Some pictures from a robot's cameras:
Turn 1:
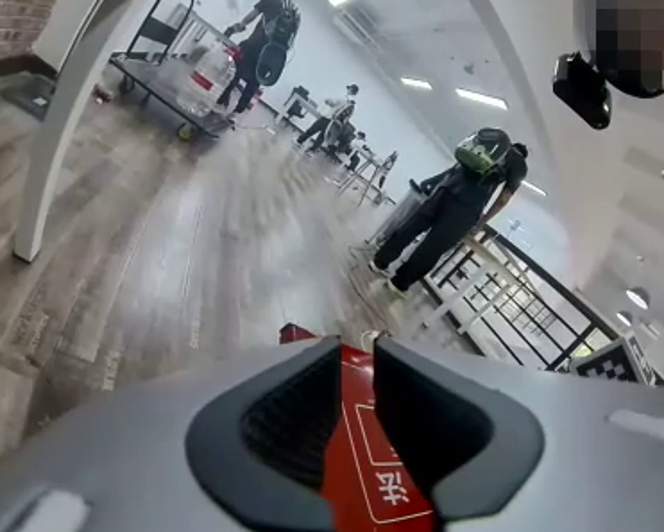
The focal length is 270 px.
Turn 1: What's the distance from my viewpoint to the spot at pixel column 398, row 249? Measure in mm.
2223 millimeters
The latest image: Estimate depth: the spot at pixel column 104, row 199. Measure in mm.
810 millimeters
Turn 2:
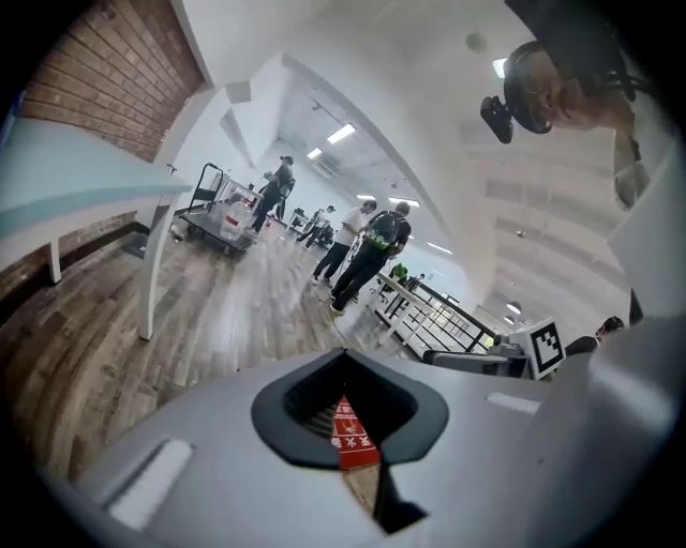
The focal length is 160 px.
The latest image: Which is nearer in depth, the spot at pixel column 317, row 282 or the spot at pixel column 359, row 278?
the spot at pixel column 359, row 278
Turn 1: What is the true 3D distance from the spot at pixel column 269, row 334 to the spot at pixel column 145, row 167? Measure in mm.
959 millimeters
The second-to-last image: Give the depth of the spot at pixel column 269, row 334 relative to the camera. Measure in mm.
982 millimeters
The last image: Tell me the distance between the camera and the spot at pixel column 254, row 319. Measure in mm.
1151 millimeters
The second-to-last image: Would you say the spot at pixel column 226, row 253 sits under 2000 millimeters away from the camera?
yes
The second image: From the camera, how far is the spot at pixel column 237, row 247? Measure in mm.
1650 millimeters
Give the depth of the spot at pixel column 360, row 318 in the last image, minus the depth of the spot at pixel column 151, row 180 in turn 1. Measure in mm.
1478 millimeters
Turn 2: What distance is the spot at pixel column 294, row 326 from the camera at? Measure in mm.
1385 millimeters
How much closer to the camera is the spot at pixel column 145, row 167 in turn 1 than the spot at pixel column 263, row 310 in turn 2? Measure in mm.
209 millimeters
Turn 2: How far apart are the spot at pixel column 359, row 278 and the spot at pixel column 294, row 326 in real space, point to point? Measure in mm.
1123 millimeters
